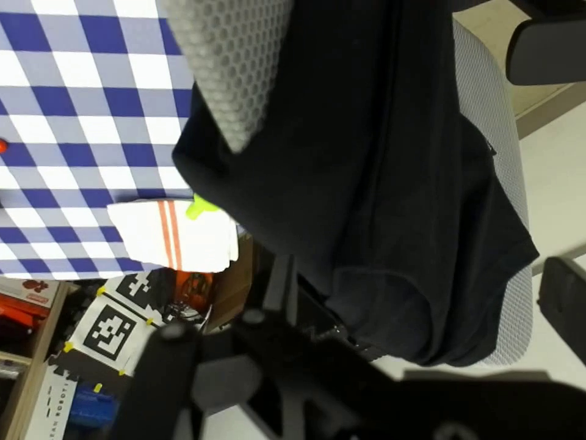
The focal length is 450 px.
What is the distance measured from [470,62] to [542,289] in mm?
336

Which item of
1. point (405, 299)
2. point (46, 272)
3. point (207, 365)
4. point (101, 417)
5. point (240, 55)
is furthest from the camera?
point (101, 417)

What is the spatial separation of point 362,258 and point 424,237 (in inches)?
1.58

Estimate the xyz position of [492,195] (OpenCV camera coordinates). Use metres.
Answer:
(0.144, -0.018, 0.312)

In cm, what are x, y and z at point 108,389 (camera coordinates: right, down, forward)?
(-68.4, 63.5, 174.4)

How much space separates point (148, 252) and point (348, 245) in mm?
603

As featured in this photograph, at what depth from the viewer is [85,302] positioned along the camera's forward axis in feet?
5.833

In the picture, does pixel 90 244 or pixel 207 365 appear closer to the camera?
pixel 207 365

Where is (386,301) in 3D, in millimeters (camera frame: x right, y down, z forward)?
(48, 42, 227)

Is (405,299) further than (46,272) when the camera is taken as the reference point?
No

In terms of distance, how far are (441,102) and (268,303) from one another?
15.7 cm

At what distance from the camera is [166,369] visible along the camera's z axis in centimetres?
9.7

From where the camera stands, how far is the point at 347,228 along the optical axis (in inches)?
7.82

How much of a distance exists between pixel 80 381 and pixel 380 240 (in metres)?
1.769

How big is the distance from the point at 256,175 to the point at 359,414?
0.372 ft

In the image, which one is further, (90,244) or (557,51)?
(90,244)

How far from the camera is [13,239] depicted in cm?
77.2

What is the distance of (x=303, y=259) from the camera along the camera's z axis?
201mm

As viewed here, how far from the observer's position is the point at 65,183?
2.216 ft

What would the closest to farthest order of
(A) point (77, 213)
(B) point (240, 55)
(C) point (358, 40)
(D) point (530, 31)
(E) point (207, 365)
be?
(E) point (207, 365), (B) point (240, 55), (C) point (358, 40), (D) point (530, 31), (A) point (77, 213)

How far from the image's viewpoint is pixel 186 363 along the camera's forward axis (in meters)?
0.098

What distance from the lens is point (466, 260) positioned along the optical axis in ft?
0.908

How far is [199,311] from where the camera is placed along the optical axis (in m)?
1.932
